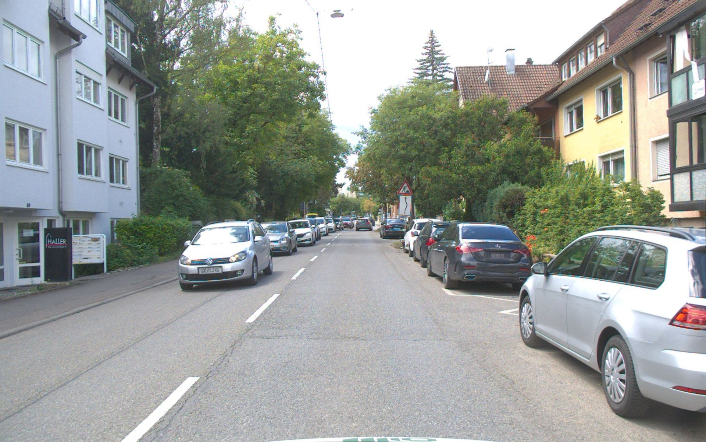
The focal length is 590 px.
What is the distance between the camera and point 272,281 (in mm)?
14478

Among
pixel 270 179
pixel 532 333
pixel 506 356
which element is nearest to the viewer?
pixel 506 356

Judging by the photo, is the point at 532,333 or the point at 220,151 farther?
the point at 220,151

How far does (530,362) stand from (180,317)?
5.77 metres

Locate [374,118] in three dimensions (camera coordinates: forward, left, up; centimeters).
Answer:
(3237, -85, 513)

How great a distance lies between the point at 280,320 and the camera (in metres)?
8.89

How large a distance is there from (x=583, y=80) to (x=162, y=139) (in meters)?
25.2

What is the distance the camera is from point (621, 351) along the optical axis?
4.81 metres

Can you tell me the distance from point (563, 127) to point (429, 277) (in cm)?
1759

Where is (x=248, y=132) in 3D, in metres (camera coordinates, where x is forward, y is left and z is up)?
(37.63, 7.00, 5.11)

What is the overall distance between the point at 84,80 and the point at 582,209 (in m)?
17.5

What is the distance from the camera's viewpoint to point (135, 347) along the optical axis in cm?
741

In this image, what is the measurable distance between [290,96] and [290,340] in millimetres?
31246

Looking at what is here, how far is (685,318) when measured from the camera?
4.08 meters

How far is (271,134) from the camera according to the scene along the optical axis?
128 ft

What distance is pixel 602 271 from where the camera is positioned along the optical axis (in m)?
5.72

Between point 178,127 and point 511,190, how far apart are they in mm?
21095

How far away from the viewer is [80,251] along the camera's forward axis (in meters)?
19.3

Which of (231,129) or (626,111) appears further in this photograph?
(231,129)

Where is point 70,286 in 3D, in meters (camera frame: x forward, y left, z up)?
(14.77, 7.18, -1.64)

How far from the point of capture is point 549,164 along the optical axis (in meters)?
26.9

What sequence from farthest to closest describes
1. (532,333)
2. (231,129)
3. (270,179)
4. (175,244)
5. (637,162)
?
(270,179)
(231,129)
(175,244)
(637,162)
(532,333)

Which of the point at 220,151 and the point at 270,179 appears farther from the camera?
the point at 270,179
